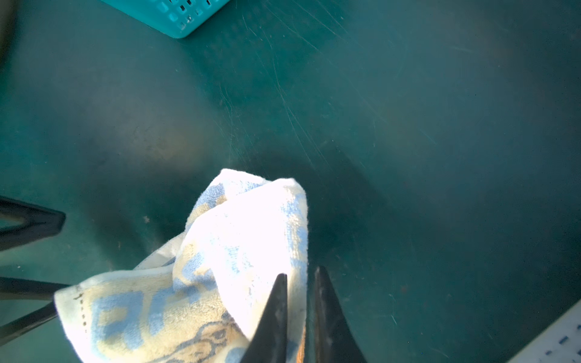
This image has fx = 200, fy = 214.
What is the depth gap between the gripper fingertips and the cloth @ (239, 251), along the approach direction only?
Around 3.3 cm forward.
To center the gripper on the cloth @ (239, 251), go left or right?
Hmm, left.
